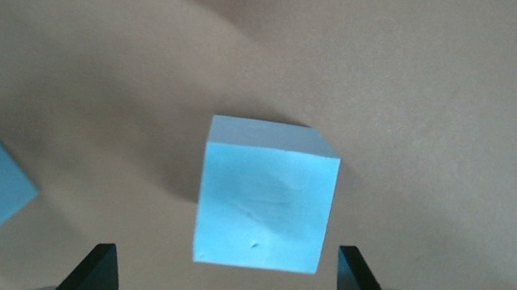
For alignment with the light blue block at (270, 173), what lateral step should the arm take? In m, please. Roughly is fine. right 0.02
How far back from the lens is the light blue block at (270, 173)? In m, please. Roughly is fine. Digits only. 0.16
